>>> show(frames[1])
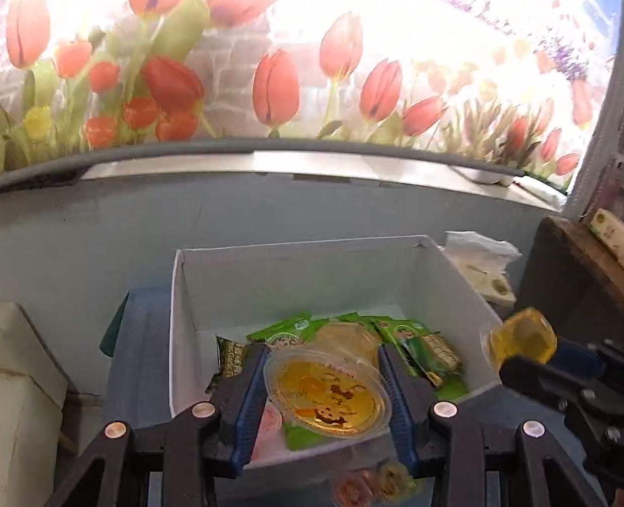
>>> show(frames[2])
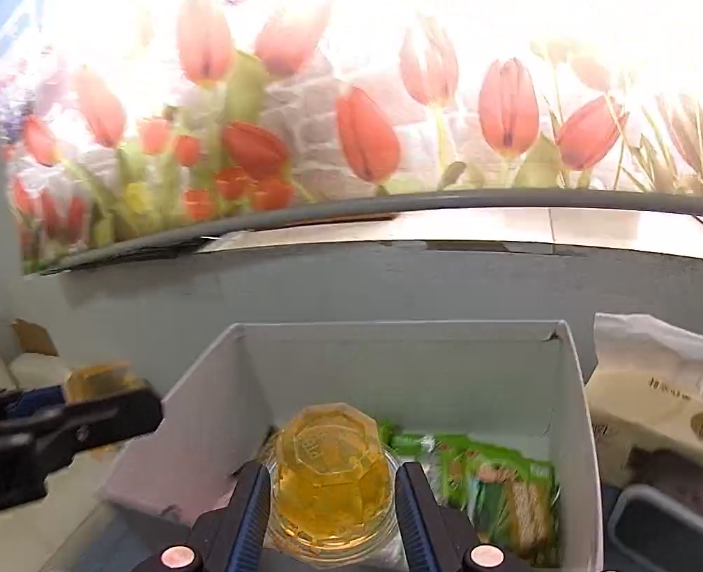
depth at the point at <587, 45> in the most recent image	312 mm.
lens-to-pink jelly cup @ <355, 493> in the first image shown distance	197 mm.
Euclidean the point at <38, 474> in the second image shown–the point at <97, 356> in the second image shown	939 mm.
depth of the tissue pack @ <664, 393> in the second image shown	252 mm.
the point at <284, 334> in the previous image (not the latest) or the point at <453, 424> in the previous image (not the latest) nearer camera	The point at <453, 424> in the previous image (not the latest).
